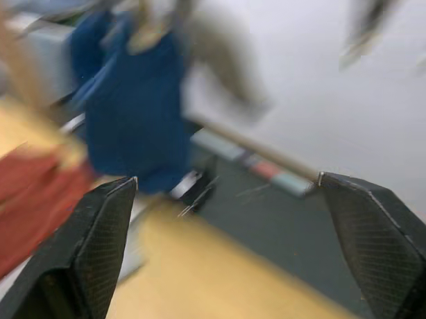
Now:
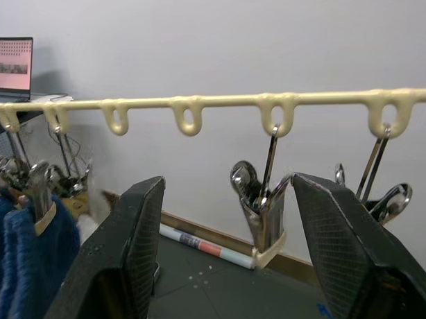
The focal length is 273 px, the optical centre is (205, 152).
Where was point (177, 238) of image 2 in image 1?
[231, 159]
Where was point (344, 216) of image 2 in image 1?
on the gripper
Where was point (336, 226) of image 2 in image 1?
on the gripper
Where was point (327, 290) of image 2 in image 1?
on the gripper
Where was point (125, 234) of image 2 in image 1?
on the gripper
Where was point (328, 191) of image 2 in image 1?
on the gripper
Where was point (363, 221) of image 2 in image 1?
on the gripper
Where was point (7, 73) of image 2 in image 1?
out of view
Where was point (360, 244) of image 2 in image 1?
on the gripper
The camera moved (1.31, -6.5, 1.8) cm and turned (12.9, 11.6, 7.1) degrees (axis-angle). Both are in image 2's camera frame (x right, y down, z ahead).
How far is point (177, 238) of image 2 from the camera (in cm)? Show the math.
Same point in image 1: (231, 159)
Lens distortion: small
With the camera's turn undone = (231, 159) rotated by (-12.9, -11.6, -7.1) degrees = (180, 222)
Disparity in y = 222 − 238 = -16 px
Pixels from centre = 222 − 152 = 70 px
Depth = (focal length × move down − pixels from centre × move ahead) / disparity = (273 × (-6.5) − 70 × 1.8) / (-16) = (-1774.5 − 126) / (-16) = -1900.5 / (-16) = 118.8 cm
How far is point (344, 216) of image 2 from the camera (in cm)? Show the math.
Same point in image 1: it moves with the camera, so can't triangulate
Estimated depth ≈ 7.0 cm
